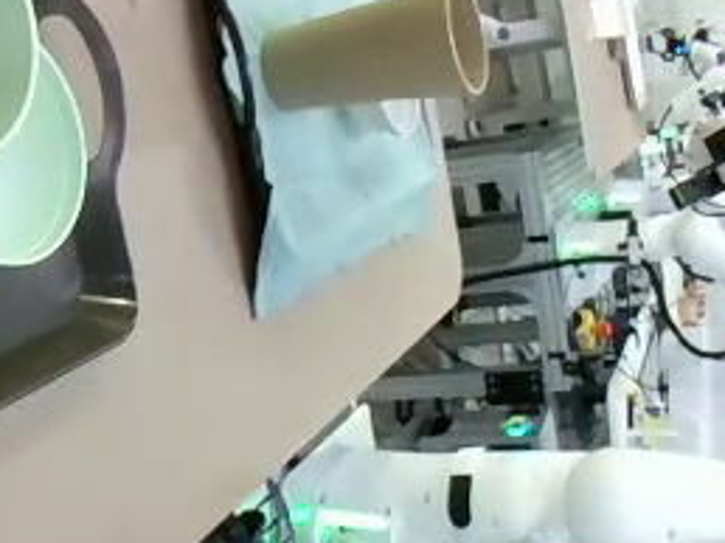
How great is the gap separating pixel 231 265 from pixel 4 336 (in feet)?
0.810

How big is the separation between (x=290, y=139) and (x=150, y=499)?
1.073 feet

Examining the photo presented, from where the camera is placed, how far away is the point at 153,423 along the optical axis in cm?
61.8

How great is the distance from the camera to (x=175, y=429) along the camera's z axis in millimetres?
640

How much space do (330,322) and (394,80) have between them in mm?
229

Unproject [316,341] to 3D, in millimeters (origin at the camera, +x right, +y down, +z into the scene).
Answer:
(-38, 58, 844)

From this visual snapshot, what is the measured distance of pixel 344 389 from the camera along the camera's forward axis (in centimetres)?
88.2

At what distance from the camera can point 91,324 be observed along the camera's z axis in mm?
549

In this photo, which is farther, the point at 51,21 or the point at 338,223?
the point at 338,223

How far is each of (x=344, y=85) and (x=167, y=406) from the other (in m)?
0.283

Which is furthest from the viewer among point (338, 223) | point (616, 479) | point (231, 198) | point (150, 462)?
point (616, 479)

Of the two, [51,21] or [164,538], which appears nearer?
[51,21]

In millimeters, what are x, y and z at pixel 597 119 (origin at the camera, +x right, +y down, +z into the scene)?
(562, -366, 2393)

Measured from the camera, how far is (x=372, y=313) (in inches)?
37.80

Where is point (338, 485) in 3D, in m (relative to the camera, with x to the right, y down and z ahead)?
(-0.024, 0.234, 1.108)

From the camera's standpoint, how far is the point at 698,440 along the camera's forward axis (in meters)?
2.499

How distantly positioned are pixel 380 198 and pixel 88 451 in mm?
446

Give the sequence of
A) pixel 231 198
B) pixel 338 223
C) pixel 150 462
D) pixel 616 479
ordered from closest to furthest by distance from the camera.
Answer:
1. pixel 150 462
2. pixel 231 198
3. pixel 338 223
4. pixel 616 479

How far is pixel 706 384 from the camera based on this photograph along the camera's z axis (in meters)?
2.590

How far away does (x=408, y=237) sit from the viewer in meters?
1.073

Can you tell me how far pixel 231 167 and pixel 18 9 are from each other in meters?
0.437

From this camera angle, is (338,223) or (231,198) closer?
(231,198)

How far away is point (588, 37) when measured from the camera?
7.971ft
